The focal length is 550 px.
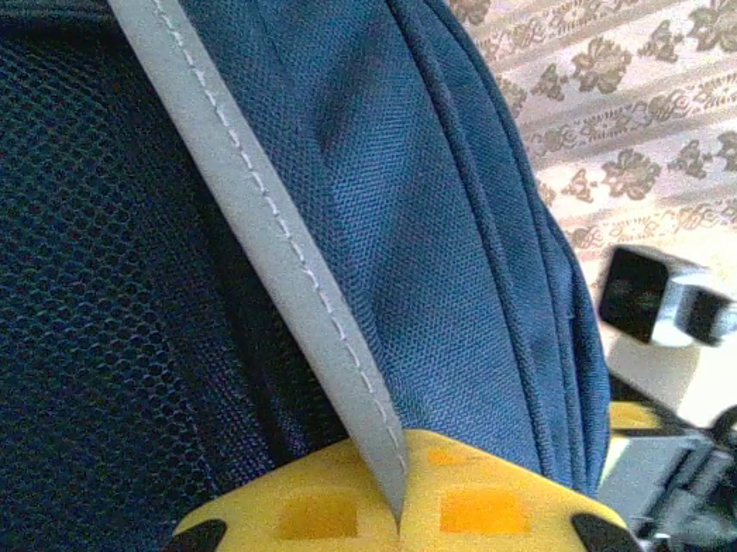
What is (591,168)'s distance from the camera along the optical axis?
0.70 m

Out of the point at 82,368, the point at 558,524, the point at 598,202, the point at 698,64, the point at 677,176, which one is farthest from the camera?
the point at 598,202

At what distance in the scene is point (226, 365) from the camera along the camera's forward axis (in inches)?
3.51

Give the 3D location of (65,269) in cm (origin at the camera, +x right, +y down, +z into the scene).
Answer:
(-4.7, -0.1, 8.7)

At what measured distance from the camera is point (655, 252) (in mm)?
254

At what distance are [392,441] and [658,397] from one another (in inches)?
8.70

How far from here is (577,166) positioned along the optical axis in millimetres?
711

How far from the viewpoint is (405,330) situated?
101 mm

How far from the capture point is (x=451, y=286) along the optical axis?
0.11m

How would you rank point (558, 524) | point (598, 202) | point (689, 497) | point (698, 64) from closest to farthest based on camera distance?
1. point (558, 524)
2. point (689, 497)
3. point (698, 64)
4. point (598, 202)

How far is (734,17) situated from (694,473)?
555mm

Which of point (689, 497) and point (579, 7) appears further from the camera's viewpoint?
point (579, 7)

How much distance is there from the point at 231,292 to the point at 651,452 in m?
0.18

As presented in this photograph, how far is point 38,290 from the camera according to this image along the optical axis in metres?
0.09

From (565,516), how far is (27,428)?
0.248 feet

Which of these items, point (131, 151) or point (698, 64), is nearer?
point (131, 151)

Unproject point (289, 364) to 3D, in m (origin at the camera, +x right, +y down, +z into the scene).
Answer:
(-0.012, 0.014, 0.088)

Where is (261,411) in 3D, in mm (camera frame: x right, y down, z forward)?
(-17, 22, 89)

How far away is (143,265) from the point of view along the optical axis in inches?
3.53

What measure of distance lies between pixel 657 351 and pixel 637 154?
0.49 m

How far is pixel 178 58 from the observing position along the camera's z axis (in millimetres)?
69

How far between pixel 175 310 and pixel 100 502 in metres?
0.03

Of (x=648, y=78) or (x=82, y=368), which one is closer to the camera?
(x=82, y=368)
